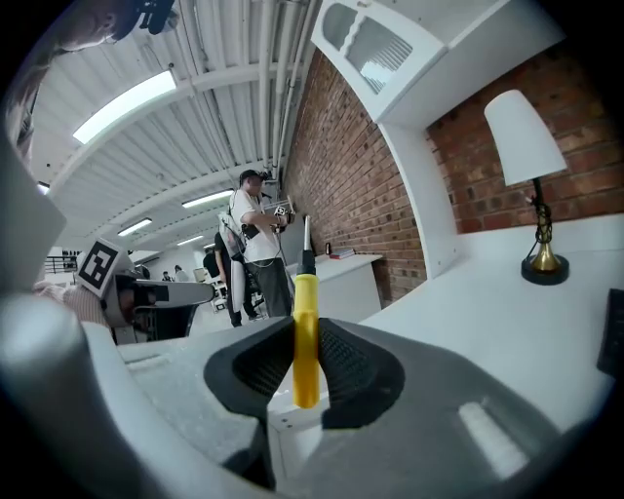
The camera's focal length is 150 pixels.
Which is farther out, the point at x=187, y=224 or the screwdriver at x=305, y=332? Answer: point at x=187, y=224
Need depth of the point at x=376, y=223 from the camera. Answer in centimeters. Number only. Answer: 94.2
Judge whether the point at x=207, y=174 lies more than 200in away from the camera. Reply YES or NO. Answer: NO
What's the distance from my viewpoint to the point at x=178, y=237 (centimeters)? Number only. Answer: 385.7
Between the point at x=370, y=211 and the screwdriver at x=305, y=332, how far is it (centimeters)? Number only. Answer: 102.6
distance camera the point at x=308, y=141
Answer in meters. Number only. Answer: 1.469
